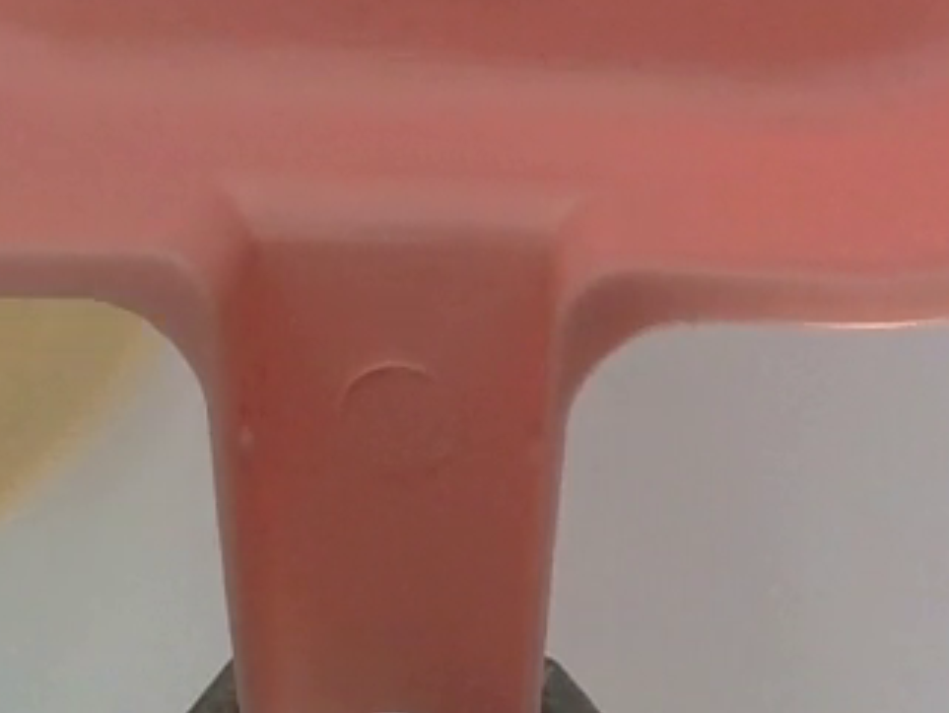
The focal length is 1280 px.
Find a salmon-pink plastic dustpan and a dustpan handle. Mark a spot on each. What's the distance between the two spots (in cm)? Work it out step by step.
Salmon-pink plastic dustpan: pixel (433, 96), depth ≈ 10.5 cm
Dustpan handle: pixel (388, 332), depth ≈ 9.4 cm
Difference in the image plane ≈ 2.2 cm
Depth difference = 10.5 - 9.4 = 1.1 cm
Total distance = √(difference in the image plane² + depth difference²) = √(2.2² + 1.1²) = 2.5 cm
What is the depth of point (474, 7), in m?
0.106
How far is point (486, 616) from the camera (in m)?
0.104
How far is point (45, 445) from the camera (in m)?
0.247
